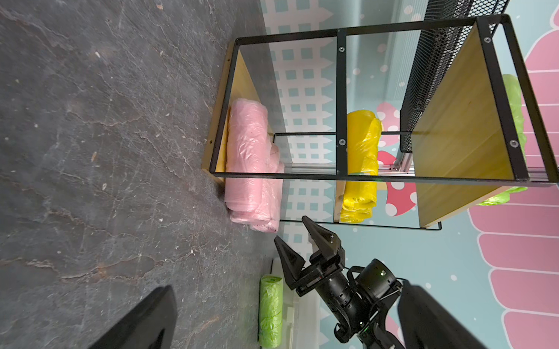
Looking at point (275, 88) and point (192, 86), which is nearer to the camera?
point (192, 86)

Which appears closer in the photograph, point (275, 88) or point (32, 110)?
point (32, 110)

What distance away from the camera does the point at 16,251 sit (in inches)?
5.29

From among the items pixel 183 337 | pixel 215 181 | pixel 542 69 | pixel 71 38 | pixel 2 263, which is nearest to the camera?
pixel 2 263

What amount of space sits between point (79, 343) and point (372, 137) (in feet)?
1.169

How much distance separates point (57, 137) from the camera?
0.150 metres

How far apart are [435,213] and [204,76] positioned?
0.421m

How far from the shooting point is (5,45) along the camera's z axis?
0.124m

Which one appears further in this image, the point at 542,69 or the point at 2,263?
the point at 542,69

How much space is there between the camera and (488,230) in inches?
32.60

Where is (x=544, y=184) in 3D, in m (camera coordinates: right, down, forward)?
(0.250, 0.008, 0.233)

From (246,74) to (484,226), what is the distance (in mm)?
904

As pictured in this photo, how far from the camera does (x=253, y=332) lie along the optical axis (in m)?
0.550

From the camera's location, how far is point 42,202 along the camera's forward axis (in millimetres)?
144

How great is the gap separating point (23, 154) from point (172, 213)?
0.137 meters

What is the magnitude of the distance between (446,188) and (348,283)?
222 mm

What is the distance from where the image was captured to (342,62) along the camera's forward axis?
31.9 centimetres

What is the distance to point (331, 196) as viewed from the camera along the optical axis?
0.985m

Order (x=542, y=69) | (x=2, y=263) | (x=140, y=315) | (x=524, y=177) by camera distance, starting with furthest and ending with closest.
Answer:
(x=542, y=69) > (x=524, y=177) > (x=2, y=263) > (x=140, y=315)

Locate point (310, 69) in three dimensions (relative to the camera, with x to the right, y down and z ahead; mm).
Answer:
(88, -275, 687)

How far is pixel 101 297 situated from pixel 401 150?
0.658m

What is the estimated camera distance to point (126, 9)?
0.193 metres

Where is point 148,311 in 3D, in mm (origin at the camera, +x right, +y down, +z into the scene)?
(-44, 43, 87)
